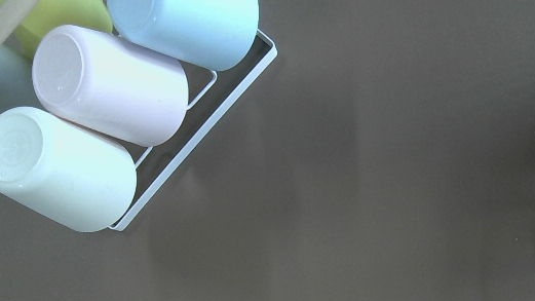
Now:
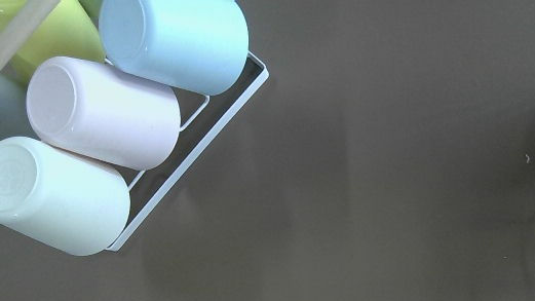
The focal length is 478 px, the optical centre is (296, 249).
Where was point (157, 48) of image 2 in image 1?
[166, 18]
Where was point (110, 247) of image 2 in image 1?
[115, 226]
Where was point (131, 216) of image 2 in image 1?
[138, 194]
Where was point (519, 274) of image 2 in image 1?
[530, 257]
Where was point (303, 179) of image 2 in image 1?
[311, 158]
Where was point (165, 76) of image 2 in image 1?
[173, 48]
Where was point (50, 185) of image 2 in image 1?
[57, 156]
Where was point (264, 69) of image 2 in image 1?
[273, 47]
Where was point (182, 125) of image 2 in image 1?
[190, 102]
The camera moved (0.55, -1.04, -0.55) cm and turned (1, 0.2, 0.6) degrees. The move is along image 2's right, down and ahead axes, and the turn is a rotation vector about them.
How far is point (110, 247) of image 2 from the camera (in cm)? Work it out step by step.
Same point in image 1: (115, 226)
Lens distortion: small
With the camera's turn undone = (115, 226) rotated by (-1, -0.2, -0.6) degrees = (113, 236)
Shift in y = 236 - 247 = -11 px
Pixels from centre = 236 - 249 = -13 px
Depth = (focal length * move down - pixels from centre * move ahead) / shift = (478 * (-1.04) - (-13) * (-0.55)) / (-11) = (-497.12 - 7.15) / (-11) = -504.27 / (-11) = 45.8 cm
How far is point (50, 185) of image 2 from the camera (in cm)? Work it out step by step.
Same point in image 1: (57, 156)
Lens distortion: small
With the camera's turn undone = (57, 156) rotated by (-1, -0.2, -0.6) degrees = (55, 167)
Shift in y = 167 - 185 = -18 px
Pixels from centre = 167 - 249 = -82 px
Depth = (focal length * move down - pixels from centre * move ahead) / shift = (478 * (-1.04) - (-82) * (-0.55)) / (-18) = (-497.12 - 45.1) / (-18) = -542.22 / (-18) = 30.1 cm
